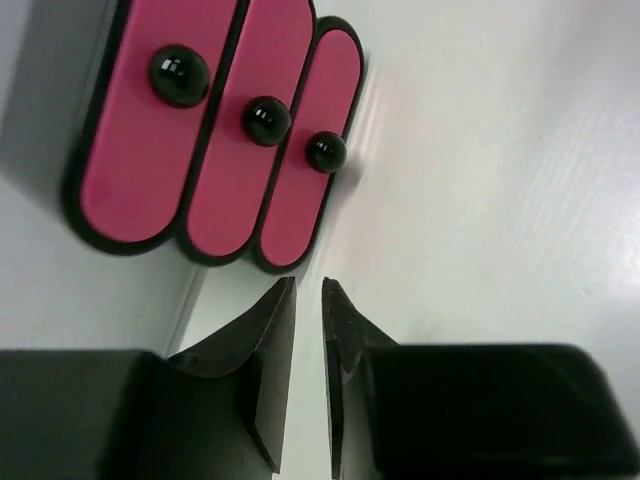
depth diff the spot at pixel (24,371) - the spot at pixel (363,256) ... -259 mm
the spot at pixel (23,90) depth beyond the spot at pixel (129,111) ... 107 mm
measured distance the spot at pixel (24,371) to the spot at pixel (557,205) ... 239 mm
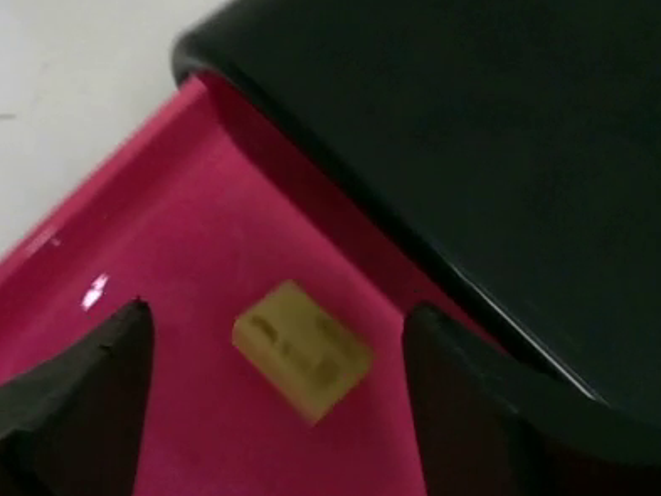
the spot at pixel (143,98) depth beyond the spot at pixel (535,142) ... 197 mm
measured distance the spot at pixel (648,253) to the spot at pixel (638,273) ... 5 mm
